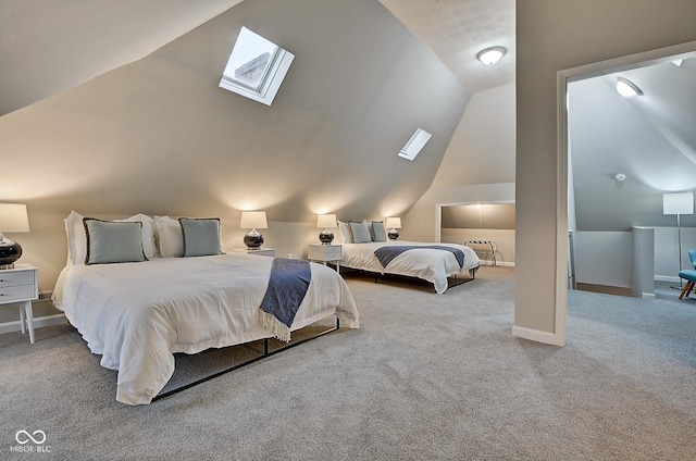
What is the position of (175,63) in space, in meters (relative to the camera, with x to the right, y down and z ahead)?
(-1.43, -1.38, 2.75)

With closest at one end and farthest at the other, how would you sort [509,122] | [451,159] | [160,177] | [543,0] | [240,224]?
[543,0] → [160,177] → [240,224] → [509,122] → [451,159]

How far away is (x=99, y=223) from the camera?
10.5 ft

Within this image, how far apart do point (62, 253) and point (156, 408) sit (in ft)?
8.62

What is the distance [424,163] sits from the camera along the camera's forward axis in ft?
21.3

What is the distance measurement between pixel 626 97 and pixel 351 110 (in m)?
3.21

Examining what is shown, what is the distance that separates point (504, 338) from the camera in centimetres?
278

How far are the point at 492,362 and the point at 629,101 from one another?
12.6ft

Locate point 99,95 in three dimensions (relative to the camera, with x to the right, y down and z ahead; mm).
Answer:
(-1992, -1085, 2658)

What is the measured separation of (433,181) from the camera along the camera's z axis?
24.1ft

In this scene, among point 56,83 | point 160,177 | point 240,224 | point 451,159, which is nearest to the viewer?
point 56,83

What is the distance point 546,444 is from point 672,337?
7.52ft

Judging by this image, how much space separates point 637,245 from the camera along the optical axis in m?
4.54

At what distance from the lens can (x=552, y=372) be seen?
2164 millimetres

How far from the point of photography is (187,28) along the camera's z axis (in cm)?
232

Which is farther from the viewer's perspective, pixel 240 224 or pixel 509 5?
pixel 240 224

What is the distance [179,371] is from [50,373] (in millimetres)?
840

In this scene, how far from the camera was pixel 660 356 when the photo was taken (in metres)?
2.42

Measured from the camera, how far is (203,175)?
13.0ft

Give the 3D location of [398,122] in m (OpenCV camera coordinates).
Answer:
(0.76, -1.64, 5.02)

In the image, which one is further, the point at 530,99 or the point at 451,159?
the point at 451,159

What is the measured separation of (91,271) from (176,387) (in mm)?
1431

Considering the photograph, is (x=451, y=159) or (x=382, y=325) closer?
(x=382, y=325)
